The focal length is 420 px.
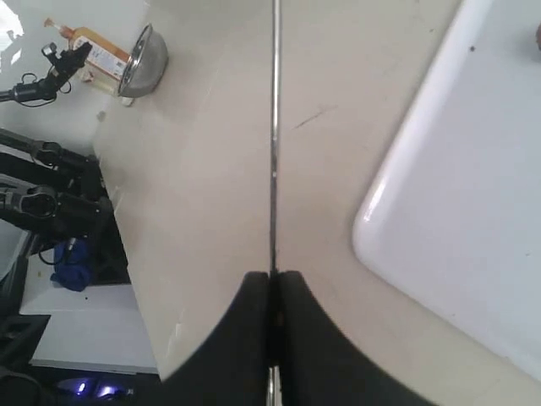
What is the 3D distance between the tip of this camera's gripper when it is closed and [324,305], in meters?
0.216

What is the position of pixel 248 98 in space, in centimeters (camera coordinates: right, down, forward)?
(-3.0, -12.7, 60.2)

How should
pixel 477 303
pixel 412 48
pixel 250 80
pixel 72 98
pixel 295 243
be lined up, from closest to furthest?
pixel 477 303 → pixel 412 48 → pixel 295 243 → pixel 250 80 → pixel 72 98

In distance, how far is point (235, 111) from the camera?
0.628 meters

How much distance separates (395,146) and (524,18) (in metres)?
0.112

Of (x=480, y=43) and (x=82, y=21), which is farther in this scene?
(x=82, y=21)

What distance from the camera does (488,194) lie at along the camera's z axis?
0.798ft

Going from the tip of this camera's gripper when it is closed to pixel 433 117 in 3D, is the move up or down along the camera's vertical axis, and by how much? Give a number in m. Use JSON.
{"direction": "up", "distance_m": 0.083}

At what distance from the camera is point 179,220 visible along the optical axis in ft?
2.157

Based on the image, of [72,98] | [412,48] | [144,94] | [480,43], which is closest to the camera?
[480,43]

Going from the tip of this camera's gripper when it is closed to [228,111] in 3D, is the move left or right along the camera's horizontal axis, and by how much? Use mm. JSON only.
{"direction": "left", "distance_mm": 65}

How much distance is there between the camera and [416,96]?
0.312 meters

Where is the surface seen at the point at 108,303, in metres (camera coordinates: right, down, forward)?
(-0.495, 0.359, 1.293)

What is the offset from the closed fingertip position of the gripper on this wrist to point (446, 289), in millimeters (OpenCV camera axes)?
(101, 26, 123)

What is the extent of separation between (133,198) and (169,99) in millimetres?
257

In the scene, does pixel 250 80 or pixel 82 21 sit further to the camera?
pixel 82 21

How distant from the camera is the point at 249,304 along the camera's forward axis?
95 millimetres

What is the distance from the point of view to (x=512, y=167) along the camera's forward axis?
0.778ft

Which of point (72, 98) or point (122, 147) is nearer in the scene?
point (122, 147)

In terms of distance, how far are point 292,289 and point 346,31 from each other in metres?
0.398

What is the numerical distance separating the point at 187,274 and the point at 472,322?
0.402m

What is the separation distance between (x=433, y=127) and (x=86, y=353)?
131.7cm

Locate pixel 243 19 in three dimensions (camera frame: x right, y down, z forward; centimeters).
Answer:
(-4.8, -30.2, 75.9)

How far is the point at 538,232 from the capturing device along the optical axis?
213 mm

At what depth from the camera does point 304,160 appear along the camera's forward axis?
42.1 centimetres

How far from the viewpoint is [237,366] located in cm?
7.2

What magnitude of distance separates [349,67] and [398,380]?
0.285 metres
